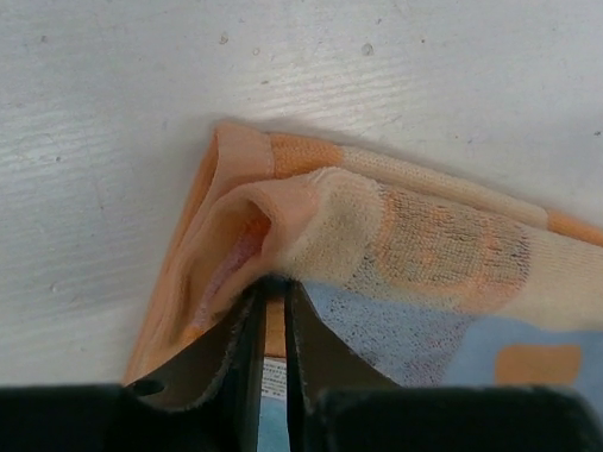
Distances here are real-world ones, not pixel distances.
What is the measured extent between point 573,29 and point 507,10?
27 mm

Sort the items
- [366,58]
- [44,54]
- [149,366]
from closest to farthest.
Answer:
[44,54]
[366,58]
[149,366]

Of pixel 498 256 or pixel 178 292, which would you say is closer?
pixel 178 292

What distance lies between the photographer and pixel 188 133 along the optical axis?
0.132 metres

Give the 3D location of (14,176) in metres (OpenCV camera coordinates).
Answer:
(-0.079, -0.014, 0.126)

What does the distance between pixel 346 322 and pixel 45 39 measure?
122 mm

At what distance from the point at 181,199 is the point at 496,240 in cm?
10.6

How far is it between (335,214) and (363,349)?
0.061 metres

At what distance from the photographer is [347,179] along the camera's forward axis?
13.6cm

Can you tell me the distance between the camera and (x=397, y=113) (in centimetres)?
14.5

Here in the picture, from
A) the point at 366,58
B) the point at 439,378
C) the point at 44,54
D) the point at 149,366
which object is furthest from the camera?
the point at 439,378

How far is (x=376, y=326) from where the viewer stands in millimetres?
166

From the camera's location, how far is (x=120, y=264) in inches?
5.81

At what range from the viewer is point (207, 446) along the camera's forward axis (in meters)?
0.061

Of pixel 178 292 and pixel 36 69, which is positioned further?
pixel 178 292

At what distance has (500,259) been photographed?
0.532 feet

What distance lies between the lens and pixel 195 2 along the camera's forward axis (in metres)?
0.116

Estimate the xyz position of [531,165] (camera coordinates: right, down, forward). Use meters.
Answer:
(0.084, -0.022, 0.168)

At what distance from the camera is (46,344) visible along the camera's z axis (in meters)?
0.156

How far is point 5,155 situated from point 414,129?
119 millimetres

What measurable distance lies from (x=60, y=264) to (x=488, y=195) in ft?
0.468

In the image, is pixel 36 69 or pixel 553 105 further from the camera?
pixel 553 105

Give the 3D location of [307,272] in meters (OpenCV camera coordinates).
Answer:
(0.002, 0.014, 0.143)
